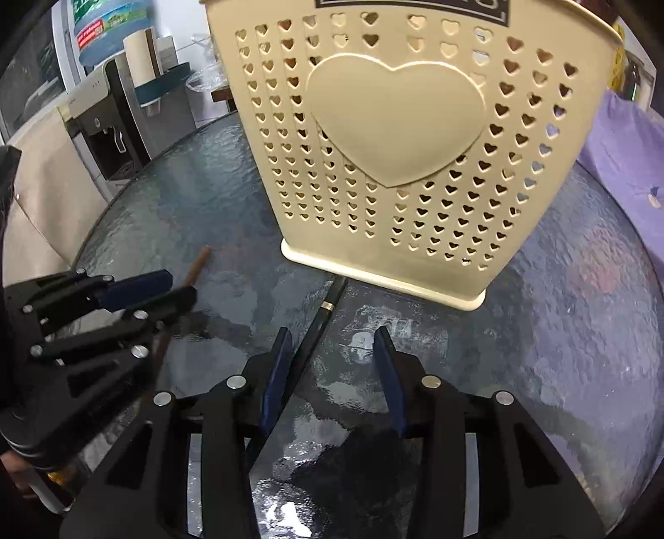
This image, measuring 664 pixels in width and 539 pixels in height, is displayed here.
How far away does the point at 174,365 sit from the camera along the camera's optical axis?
12.4 centimetres

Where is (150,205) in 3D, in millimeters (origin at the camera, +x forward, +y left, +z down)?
(227, 203, -70)

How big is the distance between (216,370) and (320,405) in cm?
6.0

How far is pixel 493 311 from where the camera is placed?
0.131 meters

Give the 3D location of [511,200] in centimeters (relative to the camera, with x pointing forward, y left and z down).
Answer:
(7.3, -6.5, -2.4)

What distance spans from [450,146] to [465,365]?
4.22 inches

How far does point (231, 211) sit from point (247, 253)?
0.055 m

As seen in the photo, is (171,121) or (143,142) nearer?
(143,142)

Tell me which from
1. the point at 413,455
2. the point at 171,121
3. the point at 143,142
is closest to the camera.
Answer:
the point at 413,455

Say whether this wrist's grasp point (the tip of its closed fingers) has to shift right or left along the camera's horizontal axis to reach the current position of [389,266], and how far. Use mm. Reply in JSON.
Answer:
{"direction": "right", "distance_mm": 30}

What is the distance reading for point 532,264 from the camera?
149 mm

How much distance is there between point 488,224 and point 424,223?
0.090 ft

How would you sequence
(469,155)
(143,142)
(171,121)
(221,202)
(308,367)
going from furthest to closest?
(171,121), (143,142), (221,202), (308,367), (469,155)

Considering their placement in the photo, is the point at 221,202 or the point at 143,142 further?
the point at 143,142

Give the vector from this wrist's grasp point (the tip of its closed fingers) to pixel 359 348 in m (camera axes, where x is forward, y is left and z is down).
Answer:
(-0.002, -0.013, 0.005)

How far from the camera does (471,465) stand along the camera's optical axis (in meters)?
0.083

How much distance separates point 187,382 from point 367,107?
0.158 m

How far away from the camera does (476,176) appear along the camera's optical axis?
0.073 m

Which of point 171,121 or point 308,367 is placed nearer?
point 308,367

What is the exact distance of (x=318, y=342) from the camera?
0.130 meters

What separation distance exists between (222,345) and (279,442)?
63 millimetres

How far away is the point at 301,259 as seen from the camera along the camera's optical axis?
6.20 inches

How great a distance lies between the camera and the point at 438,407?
6.2 cm

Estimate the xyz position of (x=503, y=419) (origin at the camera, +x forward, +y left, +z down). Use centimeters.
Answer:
(5.3, -5.1, 4.5)

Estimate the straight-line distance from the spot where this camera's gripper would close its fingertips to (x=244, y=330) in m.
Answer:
0.052

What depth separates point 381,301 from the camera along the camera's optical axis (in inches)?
5.59

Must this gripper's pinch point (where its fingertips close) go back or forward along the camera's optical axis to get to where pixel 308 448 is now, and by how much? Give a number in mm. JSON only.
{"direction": "back", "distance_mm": 31}
